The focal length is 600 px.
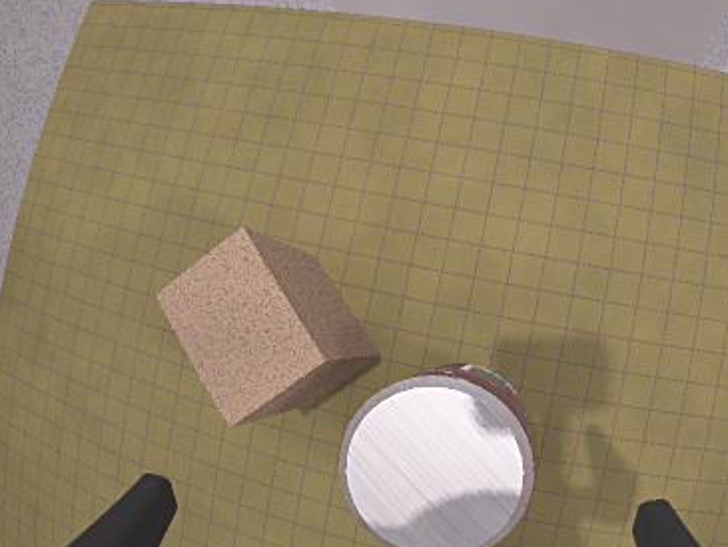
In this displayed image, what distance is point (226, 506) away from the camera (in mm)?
350

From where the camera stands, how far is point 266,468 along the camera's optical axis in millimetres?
346

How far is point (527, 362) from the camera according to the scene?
1.035 ft

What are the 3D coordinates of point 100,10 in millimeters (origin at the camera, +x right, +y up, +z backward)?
(-218, 199, -421)

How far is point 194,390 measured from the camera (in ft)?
1.19

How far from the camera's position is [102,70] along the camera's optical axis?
0.41 m

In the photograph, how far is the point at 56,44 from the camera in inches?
64.71

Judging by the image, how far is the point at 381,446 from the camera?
8.68 inches

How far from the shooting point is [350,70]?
1.179 ft

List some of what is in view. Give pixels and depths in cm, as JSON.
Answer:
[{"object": "box", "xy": [264, 326], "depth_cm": 24.8}, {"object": "can", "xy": [439, 464], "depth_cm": 21.5}]

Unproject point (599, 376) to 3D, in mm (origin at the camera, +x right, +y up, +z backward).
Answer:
(125, -58, -305)

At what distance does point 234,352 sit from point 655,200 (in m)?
0.23
